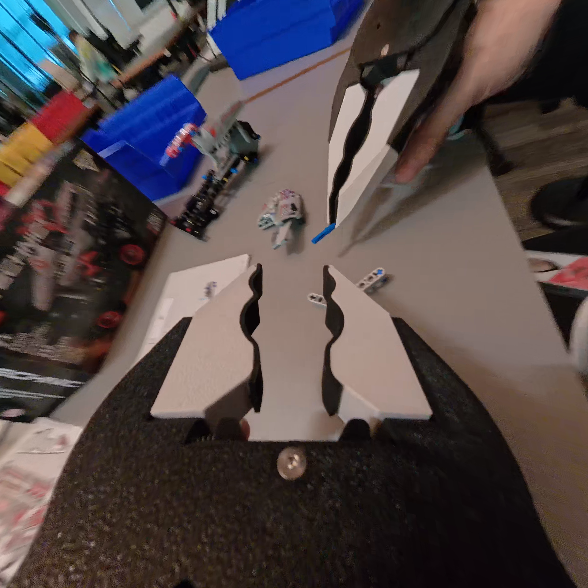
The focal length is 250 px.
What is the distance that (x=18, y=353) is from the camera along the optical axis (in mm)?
238

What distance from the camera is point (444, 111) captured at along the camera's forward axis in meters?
0.162

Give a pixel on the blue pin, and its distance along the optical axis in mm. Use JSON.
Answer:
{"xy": [323, 233], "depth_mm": 201}

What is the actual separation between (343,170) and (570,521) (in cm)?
22.6

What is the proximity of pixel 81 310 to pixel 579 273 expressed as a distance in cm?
51.3

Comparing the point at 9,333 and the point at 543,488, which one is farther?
the point at 9,333

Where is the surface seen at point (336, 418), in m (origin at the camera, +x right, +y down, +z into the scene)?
(0.028, 0.082, 0.163)

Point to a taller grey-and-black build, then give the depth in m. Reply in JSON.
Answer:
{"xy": [222, 171], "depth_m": 0.345}

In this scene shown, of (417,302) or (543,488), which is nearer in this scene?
(543,488)

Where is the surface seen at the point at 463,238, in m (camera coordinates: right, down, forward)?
(0.127, -0.042, 0.185)

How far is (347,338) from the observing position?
0.281ft

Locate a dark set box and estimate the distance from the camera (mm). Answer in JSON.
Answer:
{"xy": [63, 254], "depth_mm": 279}

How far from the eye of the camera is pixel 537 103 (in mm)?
1118

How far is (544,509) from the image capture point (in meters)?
0.110

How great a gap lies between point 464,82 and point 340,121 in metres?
0.079

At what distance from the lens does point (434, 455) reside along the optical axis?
55 mm

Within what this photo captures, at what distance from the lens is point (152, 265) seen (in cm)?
36.5

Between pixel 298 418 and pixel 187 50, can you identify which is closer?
pixel 298 418

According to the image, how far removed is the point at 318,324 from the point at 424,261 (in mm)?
96

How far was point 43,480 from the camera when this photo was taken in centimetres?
23.9
